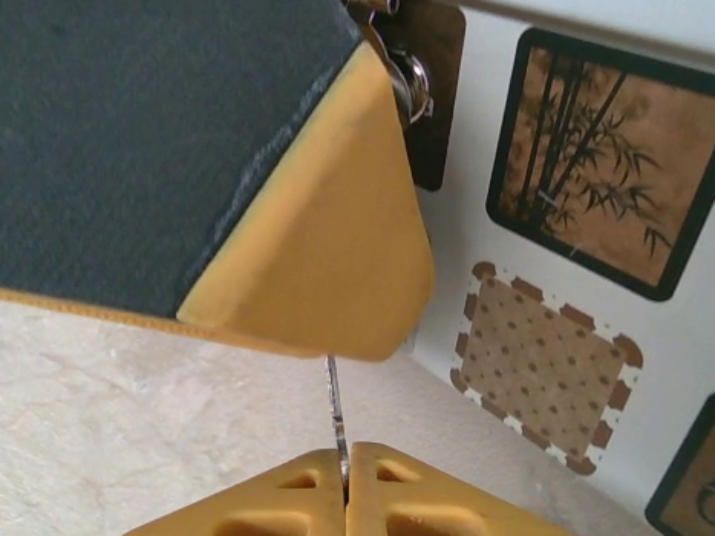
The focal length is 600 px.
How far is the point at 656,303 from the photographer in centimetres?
7.6

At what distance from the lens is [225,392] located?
0.686 ft

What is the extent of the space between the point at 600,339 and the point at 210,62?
6.2 centimetres

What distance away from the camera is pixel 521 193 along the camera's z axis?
0.279ft

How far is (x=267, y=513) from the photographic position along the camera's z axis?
0.238 feet

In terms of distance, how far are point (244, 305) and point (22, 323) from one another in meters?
0.224

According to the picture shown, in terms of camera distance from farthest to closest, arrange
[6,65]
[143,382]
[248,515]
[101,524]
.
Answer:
[143,382], [101,524], [248,515], [6,65]

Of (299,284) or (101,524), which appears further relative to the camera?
(101,524)

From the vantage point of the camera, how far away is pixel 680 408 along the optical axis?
0.079 m

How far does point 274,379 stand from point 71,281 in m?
0.158

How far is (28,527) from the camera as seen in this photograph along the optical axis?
193 mm

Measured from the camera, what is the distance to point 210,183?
0.196 ft

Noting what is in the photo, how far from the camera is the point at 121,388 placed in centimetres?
21.8

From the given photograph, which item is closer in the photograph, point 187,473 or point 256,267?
point 256,267

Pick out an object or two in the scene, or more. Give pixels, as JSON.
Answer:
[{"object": "key", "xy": [336, 409]}]

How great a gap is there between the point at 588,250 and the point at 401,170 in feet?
0.090

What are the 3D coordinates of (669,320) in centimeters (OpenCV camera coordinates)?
(3.9, 0.7, 7.6)

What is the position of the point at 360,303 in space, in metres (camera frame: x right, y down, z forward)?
(0.000, 0.005, 0.078)
